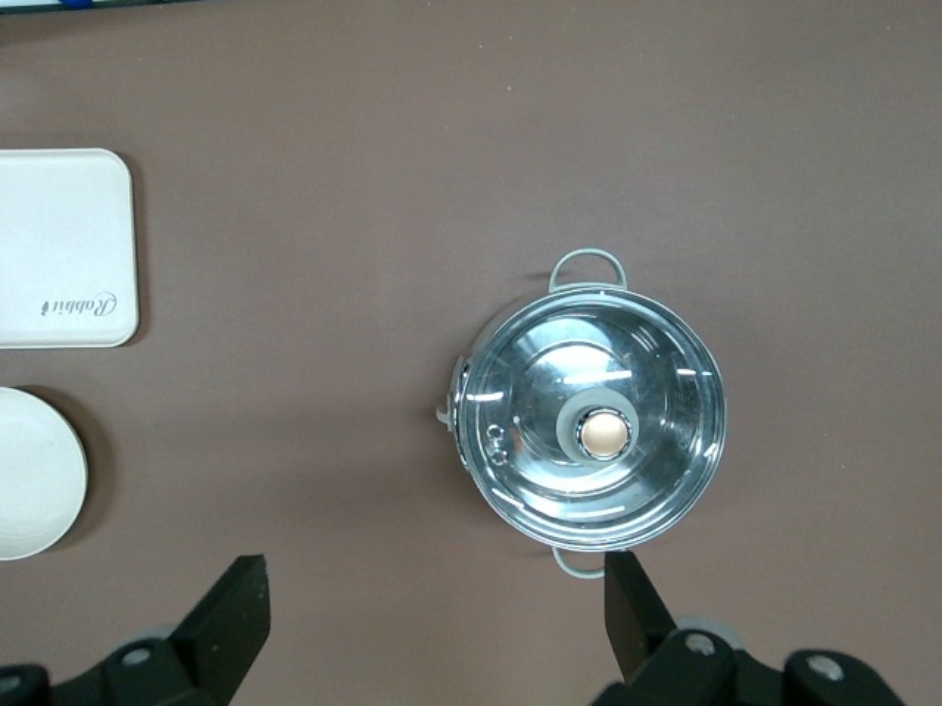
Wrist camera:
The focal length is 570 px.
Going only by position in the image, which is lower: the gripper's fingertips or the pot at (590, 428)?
the gripper's fingertips
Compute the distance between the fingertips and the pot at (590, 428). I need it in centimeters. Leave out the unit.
32.8
